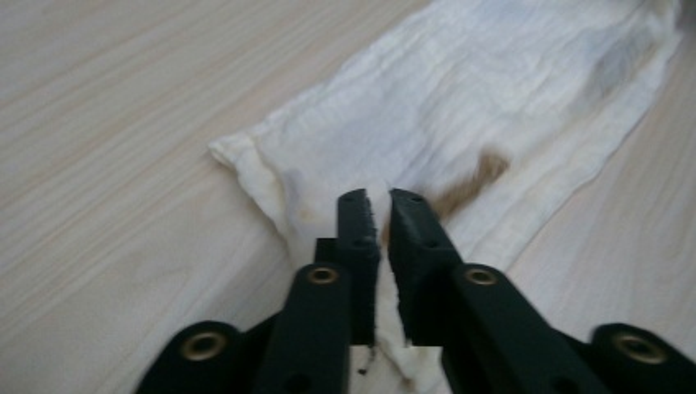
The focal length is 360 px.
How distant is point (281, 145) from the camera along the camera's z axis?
0.593ft

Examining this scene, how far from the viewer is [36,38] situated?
202 millimetres

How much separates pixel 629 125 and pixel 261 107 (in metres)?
0.211

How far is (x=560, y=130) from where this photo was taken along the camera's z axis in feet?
0.657

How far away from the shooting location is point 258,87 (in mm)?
198

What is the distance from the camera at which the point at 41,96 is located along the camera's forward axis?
0.608 feet

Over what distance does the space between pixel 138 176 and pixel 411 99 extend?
0.478 ft

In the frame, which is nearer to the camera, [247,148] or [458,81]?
[247,148]

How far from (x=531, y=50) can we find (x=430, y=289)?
0.210 meters

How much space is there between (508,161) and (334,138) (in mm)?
93

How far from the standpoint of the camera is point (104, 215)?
0.525 ft

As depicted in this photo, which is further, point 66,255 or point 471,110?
point 471,110

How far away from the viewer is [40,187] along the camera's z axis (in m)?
0.164

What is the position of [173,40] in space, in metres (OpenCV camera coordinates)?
(-0.103, -0.093, 0.209)

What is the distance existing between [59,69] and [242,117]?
4.17 inches

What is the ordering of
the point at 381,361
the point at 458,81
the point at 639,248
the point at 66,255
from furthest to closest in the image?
the point at 458,81
the point at 639,248
the point at 66,255
the point at 381,361

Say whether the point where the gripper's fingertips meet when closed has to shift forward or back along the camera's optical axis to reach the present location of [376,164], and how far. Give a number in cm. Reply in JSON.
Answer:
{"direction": "forward", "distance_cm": 6.5}

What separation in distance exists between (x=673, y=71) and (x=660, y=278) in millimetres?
148

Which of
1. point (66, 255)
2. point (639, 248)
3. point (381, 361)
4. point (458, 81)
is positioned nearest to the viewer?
point (381, 361)

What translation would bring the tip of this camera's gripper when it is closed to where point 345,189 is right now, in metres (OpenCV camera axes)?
(-0.011, -0.011, 0.059)

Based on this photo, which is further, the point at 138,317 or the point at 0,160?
the point at 0,160

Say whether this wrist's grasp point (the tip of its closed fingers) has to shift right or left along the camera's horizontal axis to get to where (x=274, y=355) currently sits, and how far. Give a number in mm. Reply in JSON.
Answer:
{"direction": "left", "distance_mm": 20}

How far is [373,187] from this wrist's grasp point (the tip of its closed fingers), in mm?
61

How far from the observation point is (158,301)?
0.146 m

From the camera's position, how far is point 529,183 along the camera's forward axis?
18.4 cm

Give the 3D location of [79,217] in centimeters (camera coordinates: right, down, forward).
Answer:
(-12.1, 0.9, 15.9)

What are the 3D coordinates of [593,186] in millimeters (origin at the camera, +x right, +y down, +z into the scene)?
(129, -6, 185)
